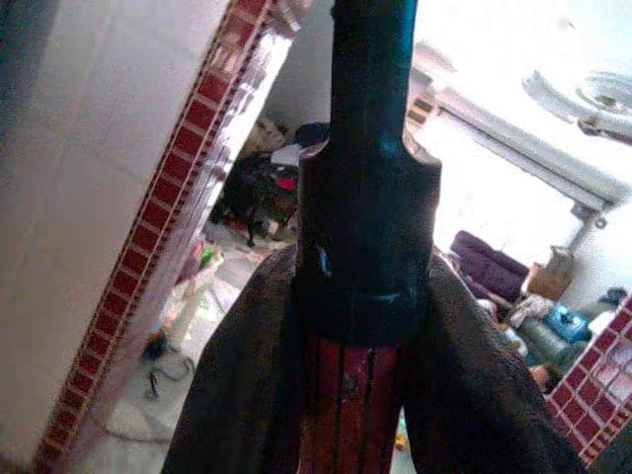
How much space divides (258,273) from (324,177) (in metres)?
0.027

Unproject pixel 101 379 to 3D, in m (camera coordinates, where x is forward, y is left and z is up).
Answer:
(0.801, 0.434, -0.290)

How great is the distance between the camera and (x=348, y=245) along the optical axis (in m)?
0.061

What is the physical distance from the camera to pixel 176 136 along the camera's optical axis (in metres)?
0.657

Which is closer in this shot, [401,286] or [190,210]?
[401,286]

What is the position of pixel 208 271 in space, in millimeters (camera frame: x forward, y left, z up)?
(1316, 358, -118)

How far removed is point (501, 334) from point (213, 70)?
25.56 inches

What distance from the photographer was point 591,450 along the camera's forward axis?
0.720 metres

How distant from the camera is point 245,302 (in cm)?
7.2

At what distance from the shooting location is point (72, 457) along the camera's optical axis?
2.931ft

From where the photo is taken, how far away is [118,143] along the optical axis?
68.1 centimetres

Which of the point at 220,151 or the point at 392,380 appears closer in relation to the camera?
the point at 392,380

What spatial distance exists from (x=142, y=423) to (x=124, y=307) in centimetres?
57.4

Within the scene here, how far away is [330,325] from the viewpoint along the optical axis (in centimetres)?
6.5

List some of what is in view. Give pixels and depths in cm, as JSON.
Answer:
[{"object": "black cap", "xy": [364, 198], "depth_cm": 5.9}]

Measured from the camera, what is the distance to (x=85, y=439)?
2.949 feet

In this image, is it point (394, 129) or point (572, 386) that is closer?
point (394, 129)

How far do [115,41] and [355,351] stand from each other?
0.742 m
